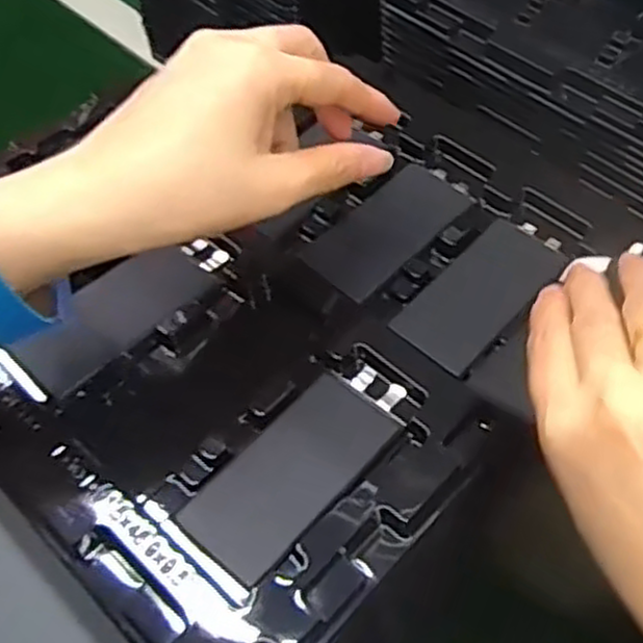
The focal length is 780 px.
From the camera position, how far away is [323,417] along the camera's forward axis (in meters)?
0.327

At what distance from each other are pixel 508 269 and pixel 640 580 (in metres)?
0.172

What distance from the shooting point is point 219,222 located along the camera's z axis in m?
0.300

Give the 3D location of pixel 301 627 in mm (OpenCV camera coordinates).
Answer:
(-5, 105, 282)

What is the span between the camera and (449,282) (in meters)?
0.360

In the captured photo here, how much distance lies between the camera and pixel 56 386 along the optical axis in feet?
1.170

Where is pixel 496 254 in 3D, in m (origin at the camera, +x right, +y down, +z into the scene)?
(0.085, -0.033, 0.365)

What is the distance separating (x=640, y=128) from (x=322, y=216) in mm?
166

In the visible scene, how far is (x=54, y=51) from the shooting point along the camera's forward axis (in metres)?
0.775

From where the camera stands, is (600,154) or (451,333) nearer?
(451,333)

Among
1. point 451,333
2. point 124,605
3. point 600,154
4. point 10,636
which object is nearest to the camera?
point 124,605

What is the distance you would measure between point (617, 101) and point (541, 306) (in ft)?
0.503

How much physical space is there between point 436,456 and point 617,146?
0.637 ft

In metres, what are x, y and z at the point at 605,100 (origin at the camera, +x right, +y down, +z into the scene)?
(0.147, -0.115, 0.380)

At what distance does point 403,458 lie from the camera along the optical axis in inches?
12.33

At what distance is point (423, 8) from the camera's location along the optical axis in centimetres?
44.2

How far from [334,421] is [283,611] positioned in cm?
7.5

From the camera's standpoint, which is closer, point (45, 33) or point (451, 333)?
point (451, 333)

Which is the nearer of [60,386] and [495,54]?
[60,386]

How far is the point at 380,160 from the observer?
0.332 metres

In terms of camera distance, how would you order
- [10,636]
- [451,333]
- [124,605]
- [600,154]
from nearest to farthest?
[124,605], [451,333], [600,154], [10,636]

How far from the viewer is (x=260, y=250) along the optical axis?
0.427 metres

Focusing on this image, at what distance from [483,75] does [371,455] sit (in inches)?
9.52
